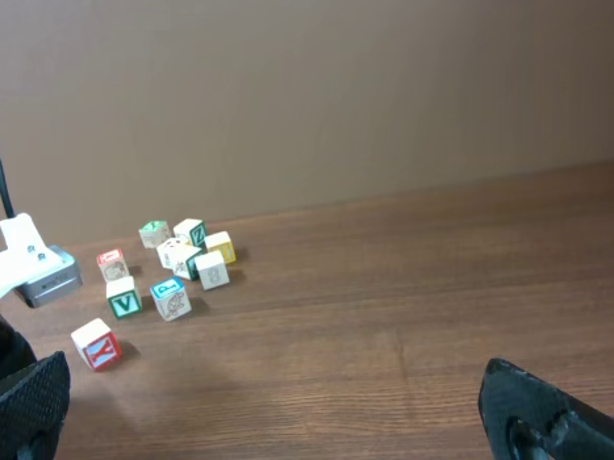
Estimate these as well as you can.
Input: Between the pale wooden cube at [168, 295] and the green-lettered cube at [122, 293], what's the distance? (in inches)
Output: 2.3 in
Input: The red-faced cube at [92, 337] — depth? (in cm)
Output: 38.3 cm
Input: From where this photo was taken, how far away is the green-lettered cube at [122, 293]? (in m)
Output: 0.451 m
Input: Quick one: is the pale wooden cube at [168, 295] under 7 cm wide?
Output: Yes
